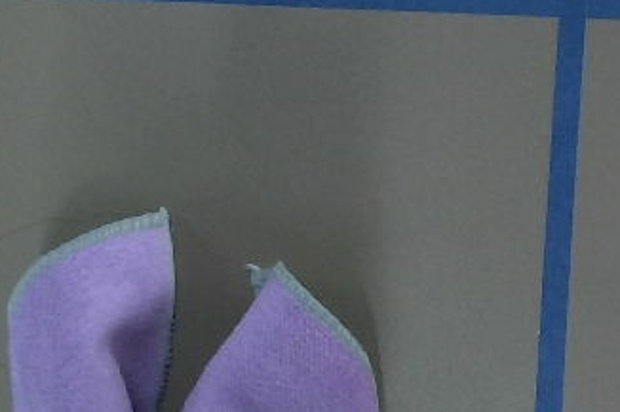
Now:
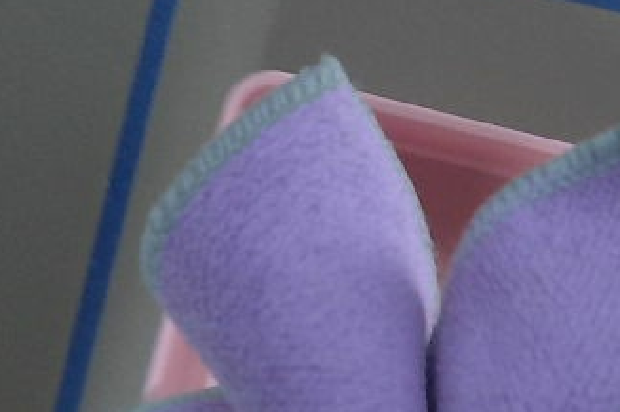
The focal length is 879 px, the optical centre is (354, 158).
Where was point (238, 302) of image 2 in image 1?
moved
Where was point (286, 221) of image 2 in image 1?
moved
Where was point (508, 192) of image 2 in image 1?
moved
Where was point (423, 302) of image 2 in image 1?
moved
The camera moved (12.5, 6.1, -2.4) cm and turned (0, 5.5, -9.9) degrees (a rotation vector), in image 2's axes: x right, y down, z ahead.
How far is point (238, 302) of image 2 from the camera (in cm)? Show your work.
Same point in image 1: it moved, so can't triangulate
Depth by eye ≈ 10.6 cm
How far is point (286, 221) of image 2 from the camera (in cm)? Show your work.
Same point in image 1: it moved, so can't triangulate
Depth by eye ≈ 10.5 cm
